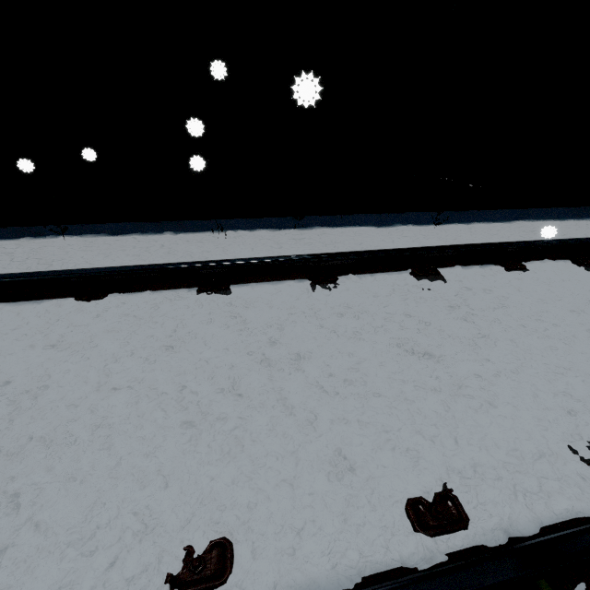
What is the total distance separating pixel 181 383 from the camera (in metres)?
1.68

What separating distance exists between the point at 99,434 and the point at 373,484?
4.22ft

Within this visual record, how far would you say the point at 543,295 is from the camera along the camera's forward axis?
2.54 meters

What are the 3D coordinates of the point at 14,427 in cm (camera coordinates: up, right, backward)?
(-64, -136, -143)

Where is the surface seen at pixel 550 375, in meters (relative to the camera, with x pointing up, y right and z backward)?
(-0.50, 1.57, -1.81)

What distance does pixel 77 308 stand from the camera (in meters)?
2.16

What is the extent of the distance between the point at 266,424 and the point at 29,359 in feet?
4.89

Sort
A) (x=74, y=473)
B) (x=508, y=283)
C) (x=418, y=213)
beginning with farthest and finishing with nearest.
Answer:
(x=418, y=213) → (x=508, y=283) → (x=74, y=473)

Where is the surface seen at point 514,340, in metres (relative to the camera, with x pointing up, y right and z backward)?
(-0.32, 1.55, -2.08)

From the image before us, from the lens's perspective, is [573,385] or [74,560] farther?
[573,385]

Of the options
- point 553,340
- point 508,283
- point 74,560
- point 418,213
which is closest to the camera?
point 74,560

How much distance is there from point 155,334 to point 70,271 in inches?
34.9

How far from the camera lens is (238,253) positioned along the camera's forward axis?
289 cm

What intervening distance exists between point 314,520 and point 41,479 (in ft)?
3.75

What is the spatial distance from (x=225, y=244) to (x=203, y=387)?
177cm

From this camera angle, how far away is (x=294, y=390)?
1660mm

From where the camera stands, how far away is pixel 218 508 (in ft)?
3.80

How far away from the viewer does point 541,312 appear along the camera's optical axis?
2.31 m

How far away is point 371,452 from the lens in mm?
1387

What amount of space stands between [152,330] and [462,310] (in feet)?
7.55

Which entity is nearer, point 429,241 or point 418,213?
point 429,241

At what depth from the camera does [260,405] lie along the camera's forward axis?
1556 millimetres

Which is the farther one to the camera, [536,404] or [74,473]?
[536,404]
